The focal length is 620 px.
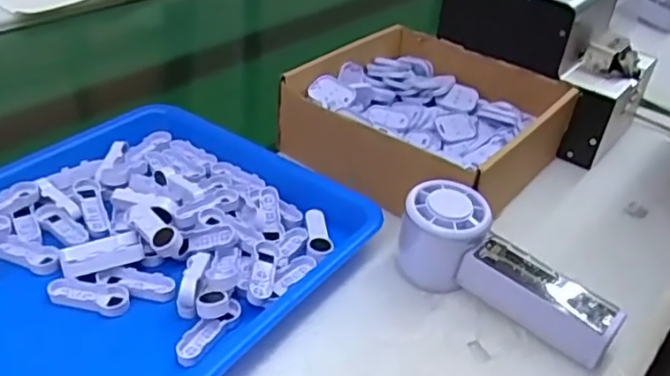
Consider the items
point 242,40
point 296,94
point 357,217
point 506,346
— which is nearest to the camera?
point 506,346

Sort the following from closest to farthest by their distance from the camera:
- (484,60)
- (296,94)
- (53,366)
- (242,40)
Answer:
(53,366) → (296,94) → (484,60) → (242,40)

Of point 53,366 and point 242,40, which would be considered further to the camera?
point 242,40

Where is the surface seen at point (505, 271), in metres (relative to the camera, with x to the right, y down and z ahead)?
(0.110, 0.054, 0.402)

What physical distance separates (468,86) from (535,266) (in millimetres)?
262

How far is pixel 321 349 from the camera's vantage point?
38.2cm

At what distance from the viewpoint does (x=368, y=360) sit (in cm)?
38.0

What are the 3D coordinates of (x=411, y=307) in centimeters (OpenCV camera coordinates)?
(5.2, 8.2, 42.3)

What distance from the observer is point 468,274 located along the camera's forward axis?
0.42 m

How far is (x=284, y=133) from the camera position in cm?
54.7

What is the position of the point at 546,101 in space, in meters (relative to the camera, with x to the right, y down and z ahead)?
(0.191, -0.078, 0.560)

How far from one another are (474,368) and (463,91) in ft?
1.03

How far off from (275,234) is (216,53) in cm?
70.1

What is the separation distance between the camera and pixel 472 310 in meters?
0.42

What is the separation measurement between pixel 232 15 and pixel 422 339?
791mm

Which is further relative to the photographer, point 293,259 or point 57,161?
point 57,161

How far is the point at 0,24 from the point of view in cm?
74.7

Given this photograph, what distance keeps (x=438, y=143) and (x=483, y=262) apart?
0.622 feet

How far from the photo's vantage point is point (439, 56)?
2.061 ft

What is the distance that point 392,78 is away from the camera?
606mm

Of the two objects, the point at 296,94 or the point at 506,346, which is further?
the point at 296,94

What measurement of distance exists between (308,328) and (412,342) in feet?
0.22

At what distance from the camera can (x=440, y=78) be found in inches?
24.60
